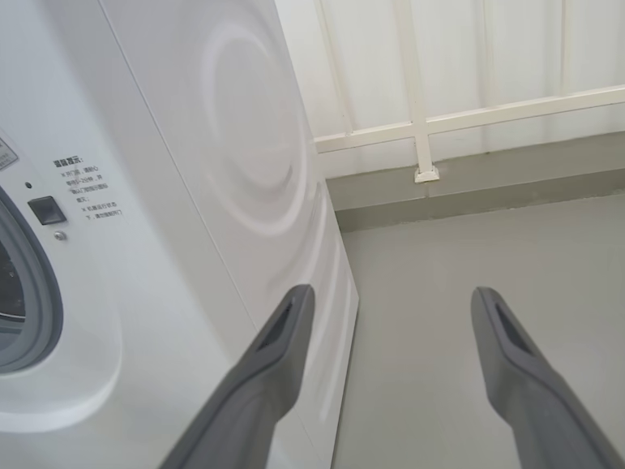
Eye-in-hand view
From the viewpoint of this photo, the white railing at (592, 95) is 87.8 cm away.
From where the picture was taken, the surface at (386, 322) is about 77.0 cm away.
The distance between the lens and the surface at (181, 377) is 38.3 cm.
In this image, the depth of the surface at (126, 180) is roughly 28.3 cm.
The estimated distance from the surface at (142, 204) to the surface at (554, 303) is 68.3 cm.
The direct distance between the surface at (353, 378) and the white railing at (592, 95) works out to 87.4 cm.
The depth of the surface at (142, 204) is 29.2 cm.
